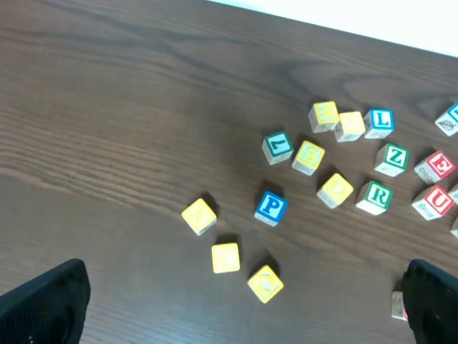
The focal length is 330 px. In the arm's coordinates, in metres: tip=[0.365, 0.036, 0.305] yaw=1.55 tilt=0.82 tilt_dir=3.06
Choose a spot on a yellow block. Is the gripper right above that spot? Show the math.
Yellow block: pixel (226, 264)
Spot straight below the gripper: (222, 285)
Error right in the picture ≈ 0.004 m
Error up in the picture ≈ 0.022 m
Picture right, in the arm's axes = (cos(yaw), sin(yaw)) = (cos(1.55), sin(1.55)) = (0.021, 1.000)
Picture up, in the arm's axes = (-sin(yaw), cos(yaw)) = (-1.000, 0.021)
Move = error right × picture right + error up × picture up = 0.004 × (0.021, 1.000) + 0.022 × (-1.000, 0.021) = (-0.022, 0.004) m
New position = tip + move = (0.365, 0.036) + (-0.022, 0.004) = (0.343, 0.040) m
Distance to move = √((-0.022)² + 0.004²) = 0.022 m
Lined up (within 0.02 m)? 0.022 ≥ 0.02, so no
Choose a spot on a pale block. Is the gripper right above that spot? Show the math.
Pale block: pixel (322, 116)
Spot straight below the gripper: (222, 285)
Error right in the picture ≈ 0.127 m
Error up in the picture ≈ 0.214 m
Picture right, in the arm's axes = (cos(yaw), sin(yaw)) = (cos(1.55), sin(1.55)) = (0.021, 1.000)
Picture up, in the arm's axes = (-sin(yaw), cos(yaw)) = (-1.000, 0.021)
Move = error right × picture right + error up × picture up = 0.127 × (0.021, 1.000) + 0.214 × (-1.000, 0.021) = (-0.211, 0.131) m
New position = tip + move = (0.365, 0.036) + (-0.211, 0.131) = (0.154, 0.167) m
Distance to move = √((-0.211)² + 0.131²) = 0.248 m
Lined up (within 0.02 m)? 0.248 ≥ 0.02, so no
